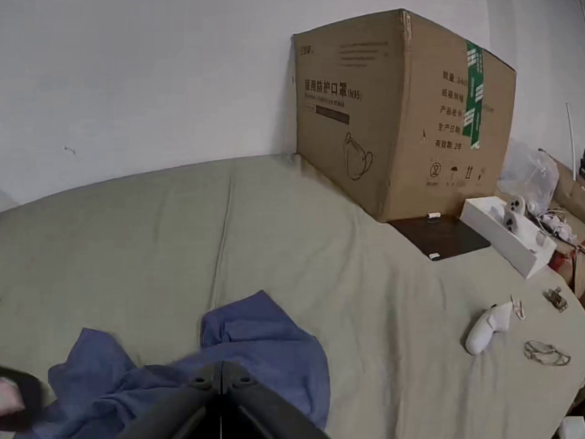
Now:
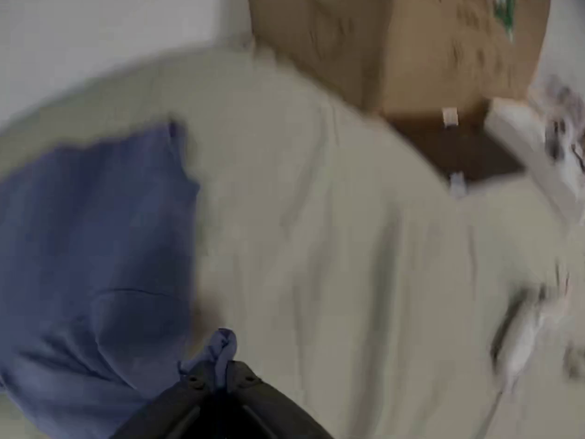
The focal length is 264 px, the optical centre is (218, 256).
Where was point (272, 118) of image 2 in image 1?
[324, 221]
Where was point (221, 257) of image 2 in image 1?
[309, 287]
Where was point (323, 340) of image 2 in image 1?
[364, 322]
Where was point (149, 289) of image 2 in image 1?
[276, 297]
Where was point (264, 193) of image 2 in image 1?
[326, 260]
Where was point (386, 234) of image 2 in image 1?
[389, 280]
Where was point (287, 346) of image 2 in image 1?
[348, 324]
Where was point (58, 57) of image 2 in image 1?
[148, 141]
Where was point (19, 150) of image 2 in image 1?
[128, 207]
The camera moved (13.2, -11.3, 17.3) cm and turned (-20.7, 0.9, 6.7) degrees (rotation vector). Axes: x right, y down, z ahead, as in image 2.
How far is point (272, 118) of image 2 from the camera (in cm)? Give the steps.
Same point in image 1: (324, 221)
Lens distortion: too large to triangulate
Depth by eye: about 30.2 cm
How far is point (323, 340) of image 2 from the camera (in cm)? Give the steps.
Same point in image 1: (364, 322)
Lens distortion: too large to triangulate
Depth by eye: about 17.0 cm
